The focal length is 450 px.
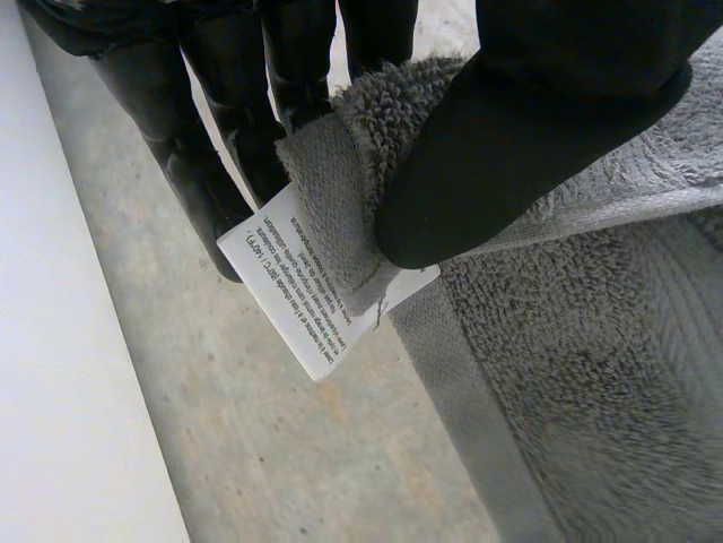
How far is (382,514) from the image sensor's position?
0.49 m

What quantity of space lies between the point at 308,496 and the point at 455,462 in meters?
0.17

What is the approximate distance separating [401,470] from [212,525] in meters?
0.24

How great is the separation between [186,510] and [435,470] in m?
0.31

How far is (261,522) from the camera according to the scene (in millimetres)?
517

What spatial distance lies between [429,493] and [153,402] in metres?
0.37

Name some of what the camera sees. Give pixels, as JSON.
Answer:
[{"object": "white label", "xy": [297, 298]}]

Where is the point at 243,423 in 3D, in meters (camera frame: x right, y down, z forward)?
(-0.148, 0.184, 0.549)

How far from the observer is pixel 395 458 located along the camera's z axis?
50.3 centimetres

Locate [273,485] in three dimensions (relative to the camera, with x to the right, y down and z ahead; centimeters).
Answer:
(-10.5, 25.0, 52.3)

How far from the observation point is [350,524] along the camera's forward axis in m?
0.49

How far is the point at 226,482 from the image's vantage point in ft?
1.76

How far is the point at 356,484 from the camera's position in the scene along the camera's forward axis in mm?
505

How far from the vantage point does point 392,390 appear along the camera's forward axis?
0.52 meters

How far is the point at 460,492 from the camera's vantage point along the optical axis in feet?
1.58
